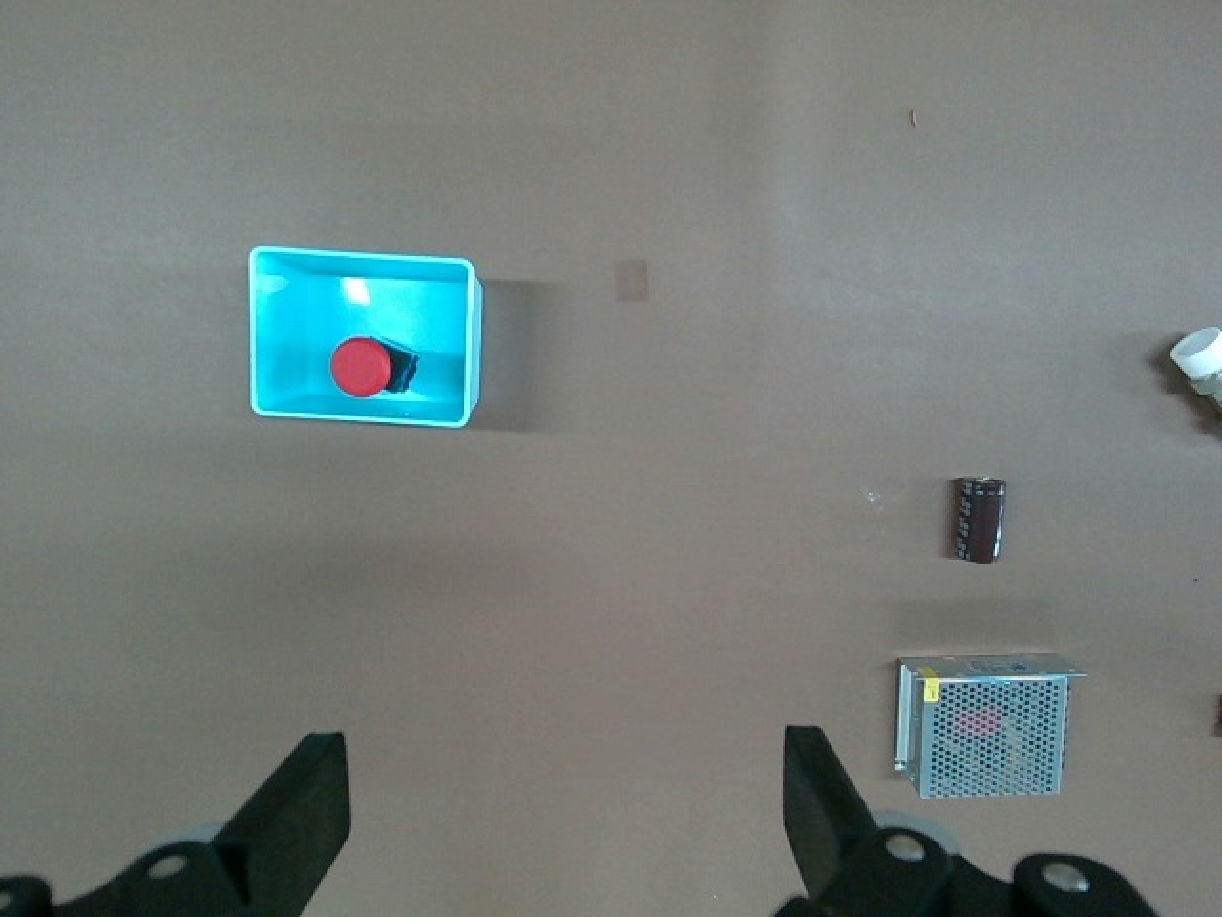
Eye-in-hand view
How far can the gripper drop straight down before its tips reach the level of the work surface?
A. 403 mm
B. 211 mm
A
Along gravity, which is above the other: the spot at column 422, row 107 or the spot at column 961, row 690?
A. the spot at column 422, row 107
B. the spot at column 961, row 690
B
